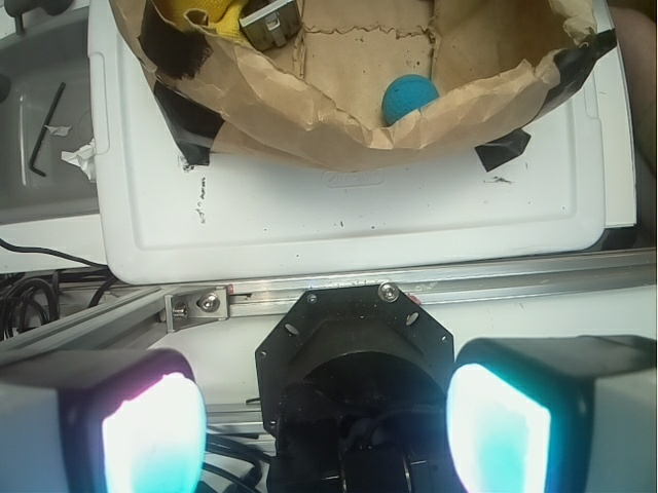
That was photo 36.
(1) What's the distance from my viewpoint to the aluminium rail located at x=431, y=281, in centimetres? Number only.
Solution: 26.8
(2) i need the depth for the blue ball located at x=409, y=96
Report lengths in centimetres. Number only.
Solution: 23.4
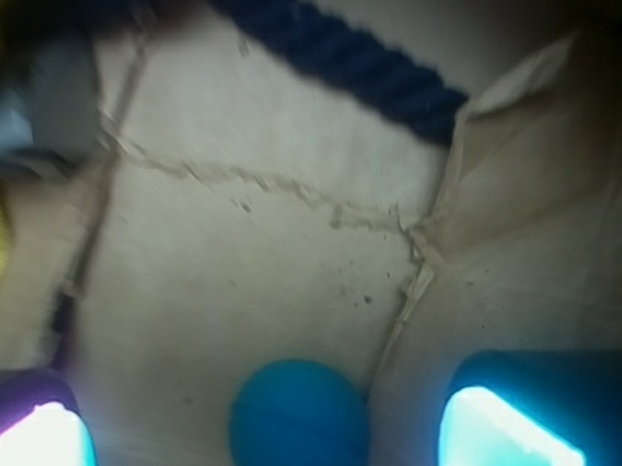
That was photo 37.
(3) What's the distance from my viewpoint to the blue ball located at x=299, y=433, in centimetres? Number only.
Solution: 12.5
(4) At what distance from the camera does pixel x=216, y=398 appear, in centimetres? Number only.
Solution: 15.2
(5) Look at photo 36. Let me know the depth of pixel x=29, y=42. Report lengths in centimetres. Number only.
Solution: 29.5
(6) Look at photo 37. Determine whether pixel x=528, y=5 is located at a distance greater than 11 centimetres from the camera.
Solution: yep
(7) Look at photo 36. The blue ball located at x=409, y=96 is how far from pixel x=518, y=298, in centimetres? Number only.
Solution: 17.8
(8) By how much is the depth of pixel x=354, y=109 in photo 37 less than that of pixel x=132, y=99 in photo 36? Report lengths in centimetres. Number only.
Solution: 13.1
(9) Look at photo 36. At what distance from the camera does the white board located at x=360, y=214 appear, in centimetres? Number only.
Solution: 27.1
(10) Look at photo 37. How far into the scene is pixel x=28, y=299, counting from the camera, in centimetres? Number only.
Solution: 14.7
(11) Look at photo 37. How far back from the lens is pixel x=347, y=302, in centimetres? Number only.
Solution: 15.3
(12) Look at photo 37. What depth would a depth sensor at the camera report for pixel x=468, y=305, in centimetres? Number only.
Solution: 15.3
